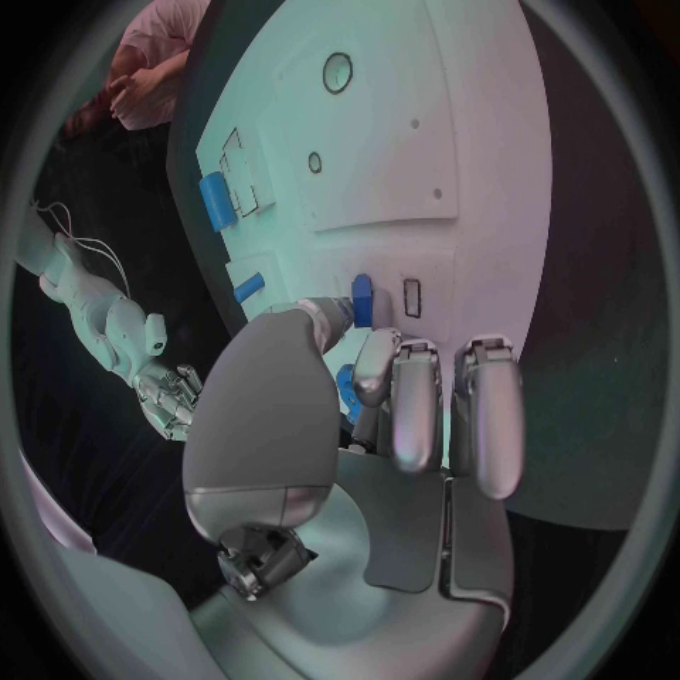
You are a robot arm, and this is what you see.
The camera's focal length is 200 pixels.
further back: the point at (x=284, y=281) or the point at (x=180, y=221): the point at (x=180, y=221)
the peg at (x=361, y=301) distance from lens: 0.13 m
